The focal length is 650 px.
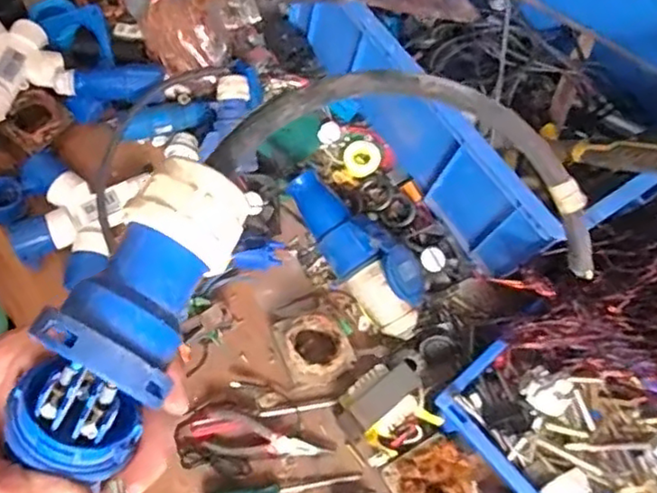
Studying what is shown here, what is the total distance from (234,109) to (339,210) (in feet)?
0.603

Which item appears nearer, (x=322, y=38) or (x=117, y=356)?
(x=117, y=356)

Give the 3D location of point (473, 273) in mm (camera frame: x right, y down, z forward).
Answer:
(177, 33, 871)

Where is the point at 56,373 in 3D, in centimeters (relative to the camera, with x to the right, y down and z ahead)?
(-9.3, 4.3, 21.0)

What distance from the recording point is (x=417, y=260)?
817 millimetres

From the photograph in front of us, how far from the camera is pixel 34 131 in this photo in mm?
816

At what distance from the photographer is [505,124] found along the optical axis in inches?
13.65

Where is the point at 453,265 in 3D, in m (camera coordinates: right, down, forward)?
(0.151, 0.023, 0.861)

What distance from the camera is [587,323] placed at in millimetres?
733

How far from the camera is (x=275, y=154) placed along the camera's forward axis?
905 millimetres

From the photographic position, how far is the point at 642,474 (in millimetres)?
731

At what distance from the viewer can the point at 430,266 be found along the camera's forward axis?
2.740 ft

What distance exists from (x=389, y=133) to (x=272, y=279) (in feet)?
0.965

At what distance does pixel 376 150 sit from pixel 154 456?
709 millimetres

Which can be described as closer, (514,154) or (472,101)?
(472,101)

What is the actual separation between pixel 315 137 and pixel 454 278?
26.1 centimetres

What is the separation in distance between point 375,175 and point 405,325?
0.694ft

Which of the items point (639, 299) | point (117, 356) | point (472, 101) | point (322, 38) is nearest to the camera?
point (117, 356)

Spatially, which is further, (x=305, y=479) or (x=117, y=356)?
(x=305, y=479)

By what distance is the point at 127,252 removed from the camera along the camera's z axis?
20.6 centimetres

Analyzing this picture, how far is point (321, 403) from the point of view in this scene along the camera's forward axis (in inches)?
31.36

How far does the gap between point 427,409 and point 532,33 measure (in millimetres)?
554

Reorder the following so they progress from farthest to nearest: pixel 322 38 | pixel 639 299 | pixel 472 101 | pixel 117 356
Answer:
1. pixel 322 38
2. pixel 639 299
3. pixel 472 101
4. pixel 117 356
